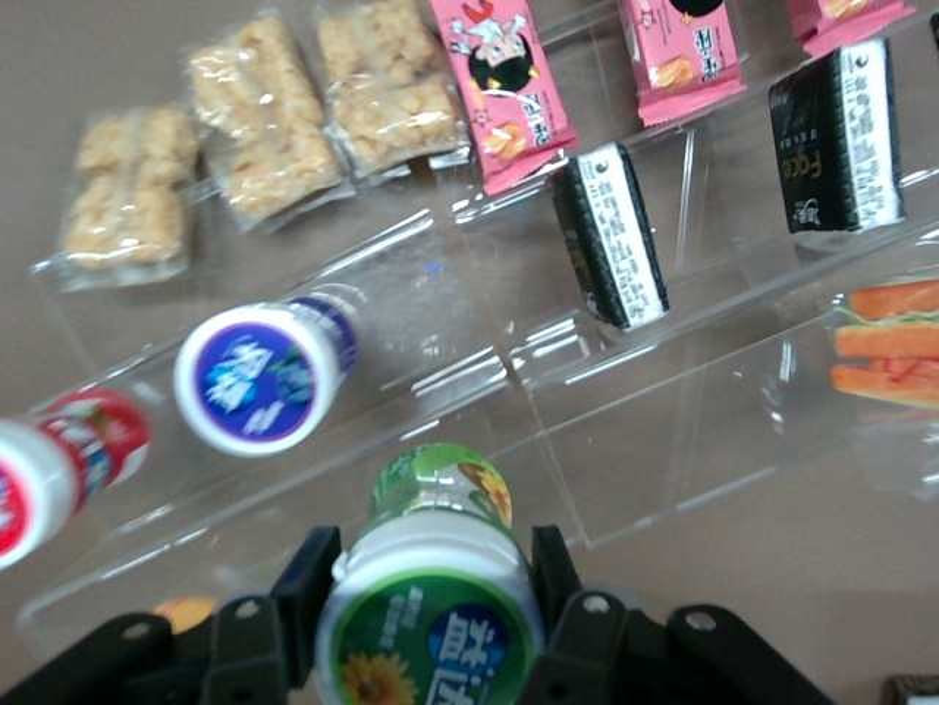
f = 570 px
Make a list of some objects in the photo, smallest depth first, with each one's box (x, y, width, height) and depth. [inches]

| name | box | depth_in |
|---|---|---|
| blue white bottle | [175, 286, 183, 171] | 8.1 |
| packaged sandwich | [830, 279, 109, 129] | 8.3 |
| red white bottle | [0, 389, 150, 179] | 8.6 |
| black snack package | [555, 142, 114, 187] | 9.0 |
| black snack package | [769, 38, 135, 196] | 9.1 |
| pink snack package | [619, 0, 125, 126] | 11.6 |
| pink snack package | [430, 0, 147, 195] | 11.6 |
| packaged sandwich | [54, 104, 146, 185] | 12.0 |
| packaged sandwich | [314, 0, 154, 178] | 12.1 |
| packaged sandwich | [188, 13, 163, 216] | 12.3 |
| clear plastic tray | [19, 1, 920, 656] | 14.8 |

